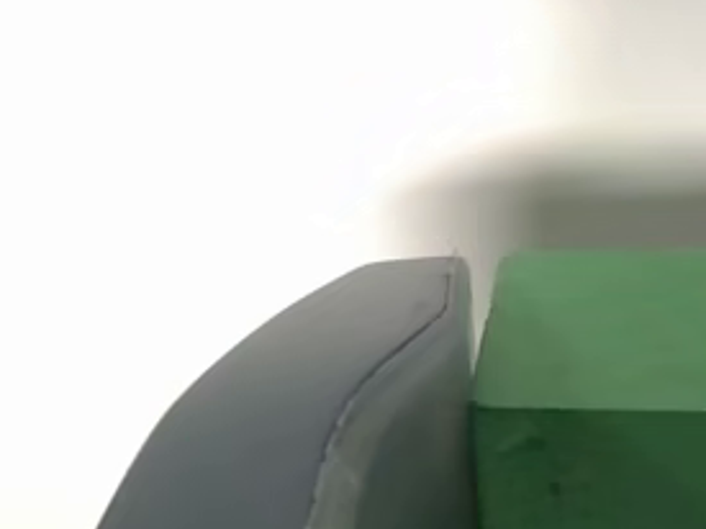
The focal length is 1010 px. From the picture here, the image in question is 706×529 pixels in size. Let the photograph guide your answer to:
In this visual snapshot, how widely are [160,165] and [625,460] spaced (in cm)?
11.6

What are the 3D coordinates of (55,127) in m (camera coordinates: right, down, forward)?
(-0.054, -0.025, 0.194)

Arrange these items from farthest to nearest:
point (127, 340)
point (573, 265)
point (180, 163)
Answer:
point (127, 340), point (180, 163), point (573, 265)

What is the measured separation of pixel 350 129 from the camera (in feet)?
0.603

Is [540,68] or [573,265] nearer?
[573,265]

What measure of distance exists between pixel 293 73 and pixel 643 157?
63mm

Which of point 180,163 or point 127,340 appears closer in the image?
point 180,163

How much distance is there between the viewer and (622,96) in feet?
0.566

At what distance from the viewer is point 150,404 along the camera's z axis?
0.720 feet

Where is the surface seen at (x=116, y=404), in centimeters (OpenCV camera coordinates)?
(-5.0, 3.0, 22.1)

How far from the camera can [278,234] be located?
19.6 centimetres

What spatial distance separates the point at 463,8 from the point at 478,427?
8.6 cm

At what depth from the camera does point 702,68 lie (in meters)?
0.168

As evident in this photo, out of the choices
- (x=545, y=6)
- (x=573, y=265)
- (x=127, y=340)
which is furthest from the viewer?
(x=127, y=340)

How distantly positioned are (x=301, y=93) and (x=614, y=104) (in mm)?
55

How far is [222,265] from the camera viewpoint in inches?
7.93

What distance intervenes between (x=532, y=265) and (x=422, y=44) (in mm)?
57

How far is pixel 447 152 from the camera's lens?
7.19 inches

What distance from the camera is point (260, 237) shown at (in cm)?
19.7

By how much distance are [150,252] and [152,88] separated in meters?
0.033

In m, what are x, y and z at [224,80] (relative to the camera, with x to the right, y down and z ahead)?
(-0.022, -0.032, 0.184)

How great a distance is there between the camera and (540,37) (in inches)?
6.71

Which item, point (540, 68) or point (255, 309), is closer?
point (540, 68)
